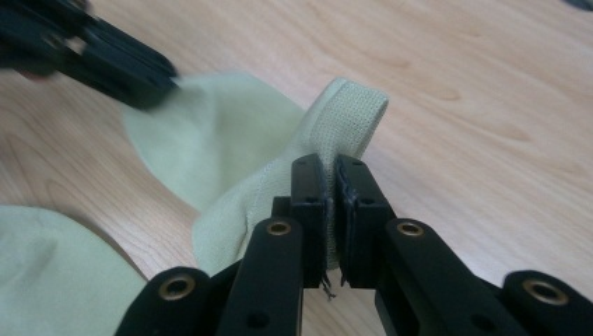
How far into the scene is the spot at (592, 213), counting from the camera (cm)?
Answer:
17.8 cm.
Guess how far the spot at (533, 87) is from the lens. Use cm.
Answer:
Looks like 21.4 cm.
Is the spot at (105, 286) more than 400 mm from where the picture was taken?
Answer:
no
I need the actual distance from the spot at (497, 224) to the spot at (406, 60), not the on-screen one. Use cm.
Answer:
It's about 12.7 cm.
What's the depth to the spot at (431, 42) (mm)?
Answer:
The camera is 232 mm from the spot at (431, 42).
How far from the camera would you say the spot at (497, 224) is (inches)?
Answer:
I'd estimate 6.9 in.
